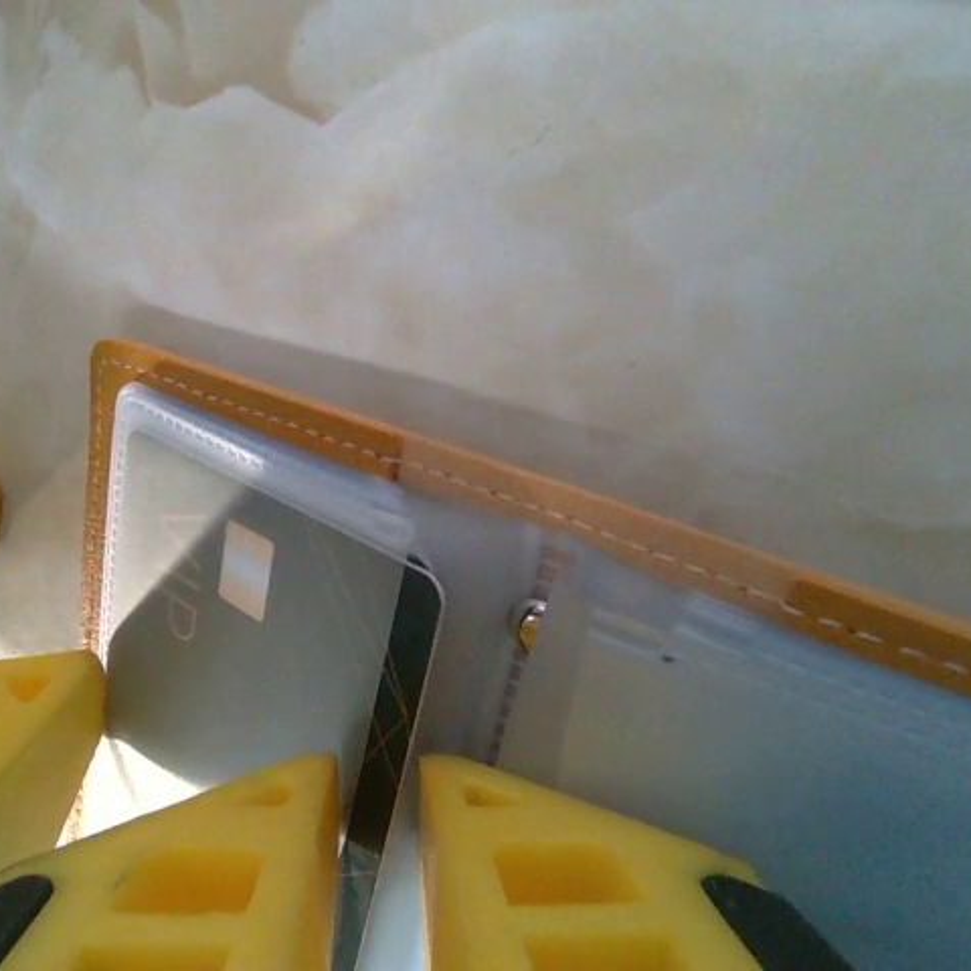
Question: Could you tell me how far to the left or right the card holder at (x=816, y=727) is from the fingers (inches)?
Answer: 1.6 inches to the right

